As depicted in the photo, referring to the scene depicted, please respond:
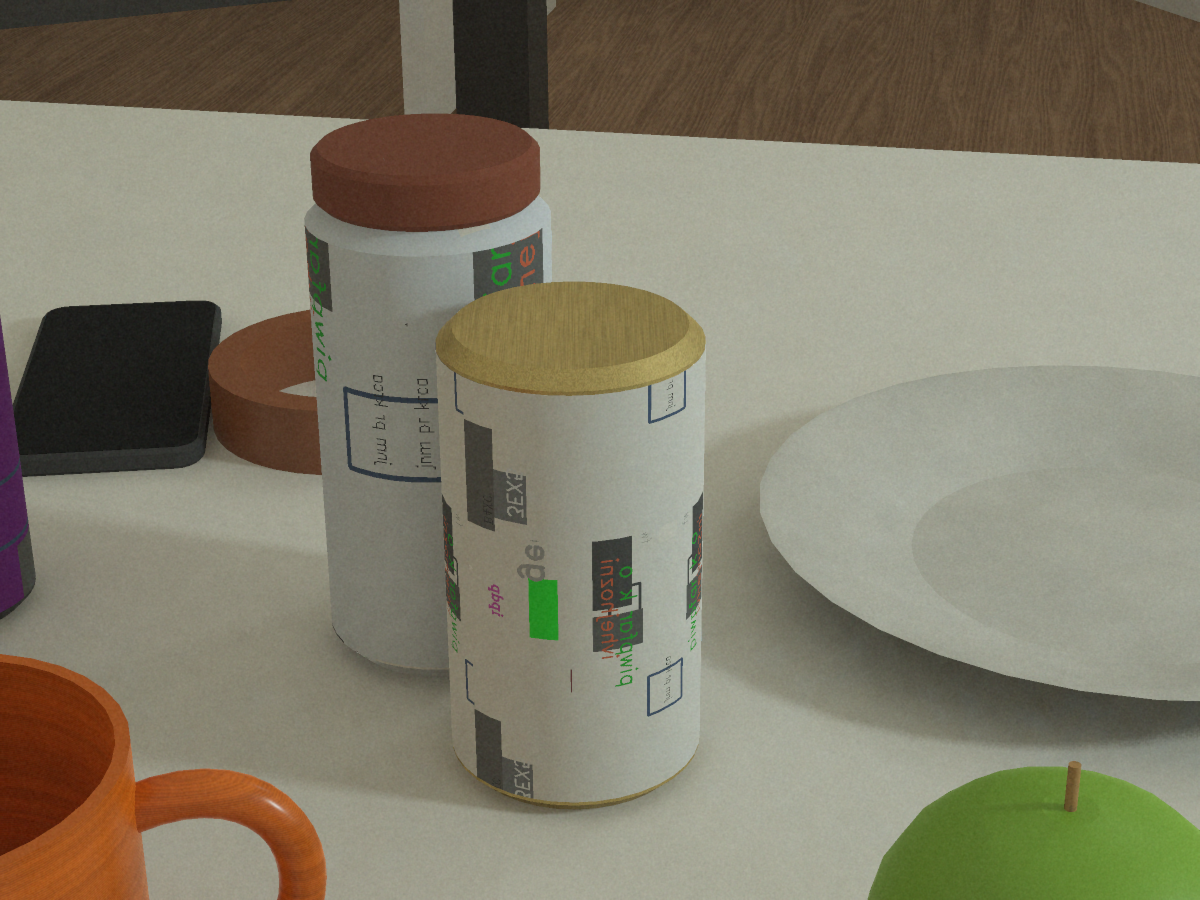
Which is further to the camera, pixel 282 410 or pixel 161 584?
pixel 282 410

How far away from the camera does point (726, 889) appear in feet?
1.659

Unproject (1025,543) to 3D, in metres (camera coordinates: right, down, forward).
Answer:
(0.134, 0.029, 0.659)

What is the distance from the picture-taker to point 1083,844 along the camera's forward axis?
1.316 ft

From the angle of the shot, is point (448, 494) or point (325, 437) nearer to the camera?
point (448, 494)

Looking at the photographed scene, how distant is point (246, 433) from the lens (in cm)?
72.2

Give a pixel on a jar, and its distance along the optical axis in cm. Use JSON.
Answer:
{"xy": [376, 325], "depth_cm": 54.7}

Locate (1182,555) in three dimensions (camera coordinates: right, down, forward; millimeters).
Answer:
(181, 33, 651)

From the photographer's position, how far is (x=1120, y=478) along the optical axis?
2.299ft

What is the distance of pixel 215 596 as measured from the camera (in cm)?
63.9

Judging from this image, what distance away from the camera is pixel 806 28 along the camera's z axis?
3788mm

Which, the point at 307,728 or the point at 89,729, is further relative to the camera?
the point at 307,728

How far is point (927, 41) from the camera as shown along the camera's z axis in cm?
369.6

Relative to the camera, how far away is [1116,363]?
80.2cm

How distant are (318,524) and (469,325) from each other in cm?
19.1

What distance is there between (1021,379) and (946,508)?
0.263 ft

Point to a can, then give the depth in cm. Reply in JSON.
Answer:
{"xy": [573, 539], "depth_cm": 49.9}

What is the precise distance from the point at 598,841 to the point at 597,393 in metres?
0.118

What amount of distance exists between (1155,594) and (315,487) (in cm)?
27.6
